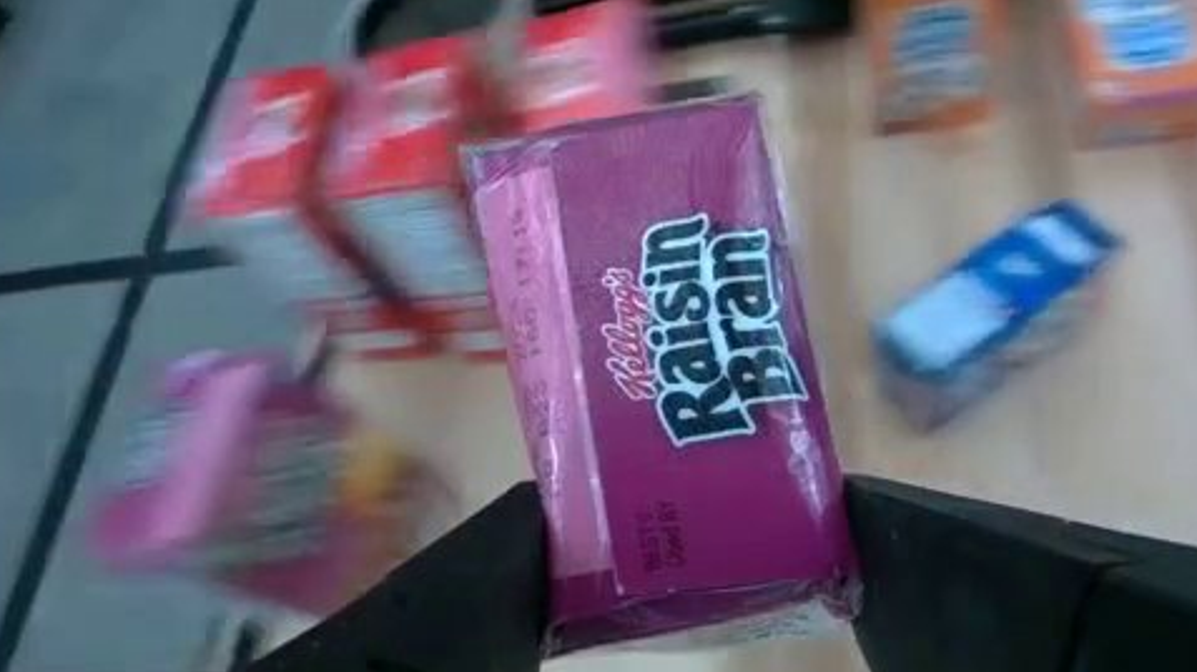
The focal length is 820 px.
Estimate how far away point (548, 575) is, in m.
0.10
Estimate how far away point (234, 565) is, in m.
0.24
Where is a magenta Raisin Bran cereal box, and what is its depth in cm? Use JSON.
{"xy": [626, 204], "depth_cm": 10.7}
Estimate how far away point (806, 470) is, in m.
0.10
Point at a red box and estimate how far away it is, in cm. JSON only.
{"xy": [588, 43], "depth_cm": 26.9}
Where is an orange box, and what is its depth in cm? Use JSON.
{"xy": [1150, 41], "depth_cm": 48.1}
